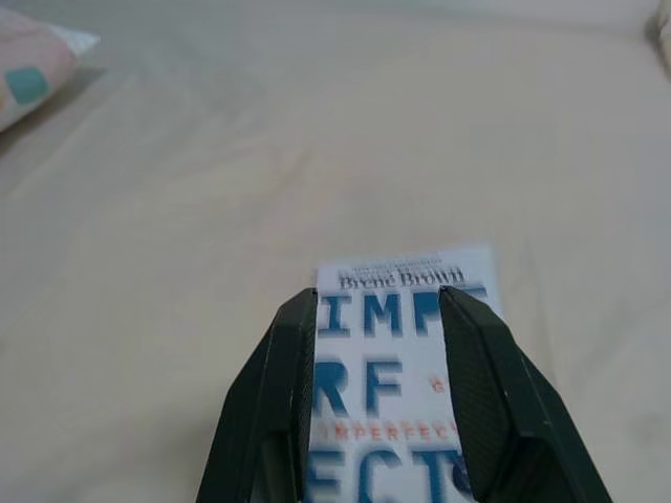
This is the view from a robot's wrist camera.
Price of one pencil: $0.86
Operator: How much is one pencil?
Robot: $0.86
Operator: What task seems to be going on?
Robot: Picking up a book
Operator: Estimate depth: the white book at <404, 389>.
Robot: Its depth is about 280 mm.
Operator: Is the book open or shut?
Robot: Shut
Operator: Depth estimate for point <223, 412>, please.
Robot: It's 70 mm away.
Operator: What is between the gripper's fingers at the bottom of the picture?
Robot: It is a white book with large blue letters on its cover.
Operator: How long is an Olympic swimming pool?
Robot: An Olympic swimming pool is 50 metres long.
